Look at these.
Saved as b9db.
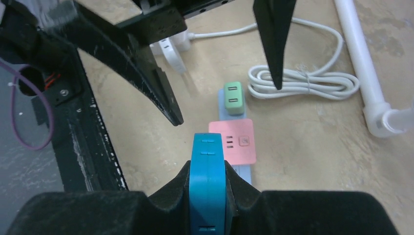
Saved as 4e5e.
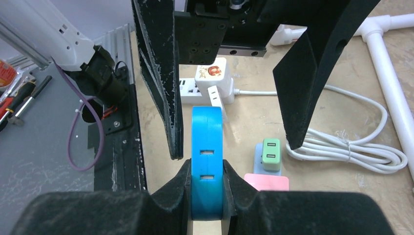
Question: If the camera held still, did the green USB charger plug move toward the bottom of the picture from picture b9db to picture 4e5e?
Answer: Yes

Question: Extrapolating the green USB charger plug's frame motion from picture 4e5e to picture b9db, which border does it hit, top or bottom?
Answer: Top

